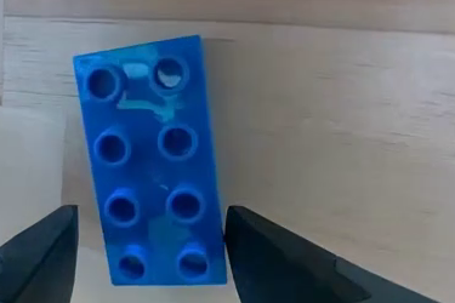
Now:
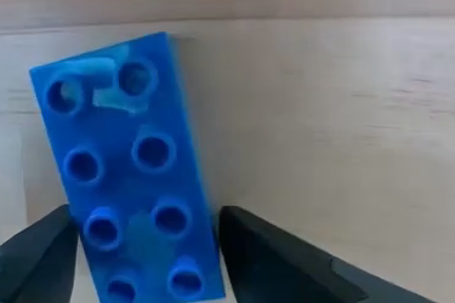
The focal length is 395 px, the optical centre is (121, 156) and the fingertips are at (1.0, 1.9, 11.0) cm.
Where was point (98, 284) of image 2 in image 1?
[111, 259]
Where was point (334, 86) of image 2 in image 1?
[361, 94]
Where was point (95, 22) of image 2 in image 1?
[145, 17]
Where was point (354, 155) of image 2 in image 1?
[373, 159]
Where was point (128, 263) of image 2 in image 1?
[141, 241]
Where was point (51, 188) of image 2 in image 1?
[83, 167]
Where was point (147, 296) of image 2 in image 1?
[155, 274]
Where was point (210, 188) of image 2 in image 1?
[225, 180]
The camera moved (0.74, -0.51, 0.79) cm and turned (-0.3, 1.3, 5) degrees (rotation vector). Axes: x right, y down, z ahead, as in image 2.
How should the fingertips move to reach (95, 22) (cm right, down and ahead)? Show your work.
Same point in image 1: (145, 17)
Lens distortion: small
Corrected for the turn = (145, 17) rotated by (0.3, -1.3, -5) degrees = (124, 14)
Parallax in x = 124 - 95 = 29 px
Pixels from centre = 124 - 121 = 3 px
Depth = (focal length · move right - pixels from centre · move ahead) / parallax = (395 · 0.74 - 3 · 0.79) / 29 = (292.3 - 2.37) / 29 = 289.93 / 29 = 10.0 cm
Right of the camera = (x - centre x) · depth / focal length = (95 - 121) · 10.0 / 395 = -0.7 cm
Down from the camera = (y - centre y) · depth / focal length = (22 - 156) · 10.0 / 395 = -3.4 cm
From the fingertips = (right, down, depth) - fingertips = (-0.7, -3.4, 10.0) - (1.0, 1.9, 11.0) = (-1.7, -5.3, -1.0) cm
Would the fingertips close on that exact spot? no
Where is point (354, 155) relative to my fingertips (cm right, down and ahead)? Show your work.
Same point in image 1: (373, 159)
Lens distortion: small
Corrected for the turn = (373, 159) rotated by (0.3, -1.3, -5) degrees = (360, 136)
Parallax in y = 136 - 155 = -19 px
Pixels from centre = 136 - 156 = -20 px
Depth = (focal length · move down - pixels from centre · move ahead) / parallax = (395 · (-0.51) - (-20) · 0.79) / (-19) = (-201.45 - (-15.8)) / (-19) = -185.65 / (-19) = 9.8 cm
Right of the camera = (x - centre x) · depth / focal length = (354 - 121) · 9.8 / 395 = 5.8 cm
Down from the camera = (y - centre y) · depth / focal length = (155 - 156) · 9.8 / 395 = 0.0 cm
From the fingertips = (right, down, depth) - fingertips = (5.8, 0.0, 9.8) - (1.0, 1.9, 11.0) = (4.8, -1.9, -1.2) cm
Would the fingertips close on that exact spot? no
